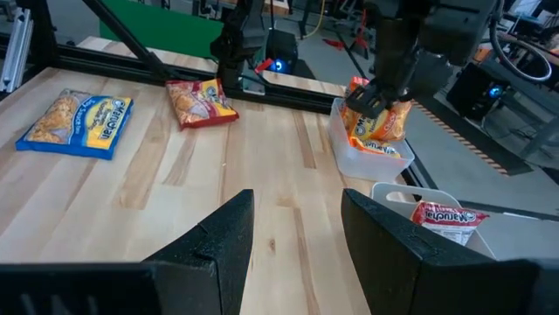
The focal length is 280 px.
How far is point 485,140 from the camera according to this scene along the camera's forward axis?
301.7cm

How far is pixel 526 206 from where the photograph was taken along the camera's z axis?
2207 mm

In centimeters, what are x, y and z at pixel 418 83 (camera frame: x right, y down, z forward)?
(20.5, -10.7, 41.5)

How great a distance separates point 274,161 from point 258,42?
0.819 ft

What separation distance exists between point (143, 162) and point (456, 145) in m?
3.03

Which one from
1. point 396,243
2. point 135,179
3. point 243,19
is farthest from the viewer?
point 243,19

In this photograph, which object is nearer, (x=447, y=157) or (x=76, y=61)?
(x=76, y=61)

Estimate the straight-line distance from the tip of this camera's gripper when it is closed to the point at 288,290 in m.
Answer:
0.27

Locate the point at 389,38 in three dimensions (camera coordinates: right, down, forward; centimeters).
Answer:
(15.1, -16.0, 38.4)

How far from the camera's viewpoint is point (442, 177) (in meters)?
2.25

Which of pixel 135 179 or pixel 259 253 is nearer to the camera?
pixel 259 253

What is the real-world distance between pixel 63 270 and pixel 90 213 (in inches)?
14.96

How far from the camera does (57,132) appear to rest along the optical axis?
41.4cm

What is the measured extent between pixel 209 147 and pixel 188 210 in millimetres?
142

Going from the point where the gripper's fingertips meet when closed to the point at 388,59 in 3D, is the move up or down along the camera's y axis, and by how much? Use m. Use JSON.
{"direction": "up", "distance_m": 0.158}

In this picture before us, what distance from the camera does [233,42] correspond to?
22.05 inches

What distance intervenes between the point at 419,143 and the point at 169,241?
8.874 ft

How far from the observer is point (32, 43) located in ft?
1.75

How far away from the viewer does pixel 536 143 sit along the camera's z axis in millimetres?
2789

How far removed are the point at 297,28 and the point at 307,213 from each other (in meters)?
4.74

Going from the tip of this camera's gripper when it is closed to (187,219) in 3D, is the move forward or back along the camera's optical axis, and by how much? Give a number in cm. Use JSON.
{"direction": "forward", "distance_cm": 27.0}

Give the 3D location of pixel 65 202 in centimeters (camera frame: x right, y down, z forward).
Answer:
(-26.6, 5.6, 35.3)

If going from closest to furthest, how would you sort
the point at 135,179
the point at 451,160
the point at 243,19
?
the point at 135,179
the point at 243,19
the point at 451,160

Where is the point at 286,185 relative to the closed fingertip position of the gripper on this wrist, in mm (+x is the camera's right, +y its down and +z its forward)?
(2, 27, 364)

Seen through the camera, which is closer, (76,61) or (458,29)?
(458,29)

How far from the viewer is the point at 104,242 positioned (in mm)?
327

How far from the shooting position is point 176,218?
0.38 m
